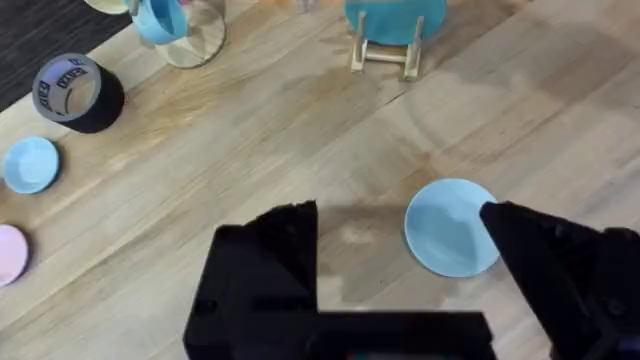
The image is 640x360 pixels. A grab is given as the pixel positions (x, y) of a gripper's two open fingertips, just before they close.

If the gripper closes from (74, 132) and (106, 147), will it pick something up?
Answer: No

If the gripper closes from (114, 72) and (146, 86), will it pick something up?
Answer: No

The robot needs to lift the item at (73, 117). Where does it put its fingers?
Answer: [[48, 130], [72, 101]]

